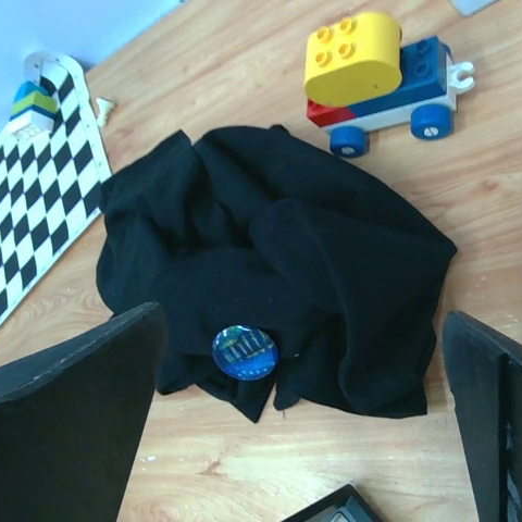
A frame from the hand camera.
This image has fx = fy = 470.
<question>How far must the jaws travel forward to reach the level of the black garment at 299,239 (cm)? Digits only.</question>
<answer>10.5</answer>
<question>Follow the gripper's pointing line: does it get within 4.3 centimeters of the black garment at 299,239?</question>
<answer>no</answer>
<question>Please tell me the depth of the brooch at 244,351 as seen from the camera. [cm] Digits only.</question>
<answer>30.7</answer>
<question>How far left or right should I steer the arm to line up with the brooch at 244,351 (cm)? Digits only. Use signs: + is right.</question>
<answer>-4.4</answer>
